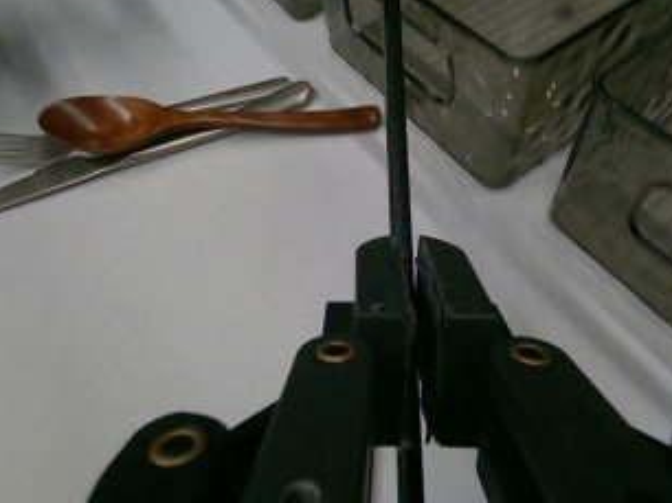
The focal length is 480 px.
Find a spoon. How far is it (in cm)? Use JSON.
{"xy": [104, 124], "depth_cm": 25.5}
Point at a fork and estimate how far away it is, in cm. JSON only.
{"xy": [7, 148], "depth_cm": 28.1}
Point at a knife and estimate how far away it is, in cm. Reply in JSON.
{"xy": [77, 168], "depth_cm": 26.5}
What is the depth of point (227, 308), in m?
0.213
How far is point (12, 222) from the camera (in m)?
0.254
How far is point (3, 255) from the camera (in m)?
0.243
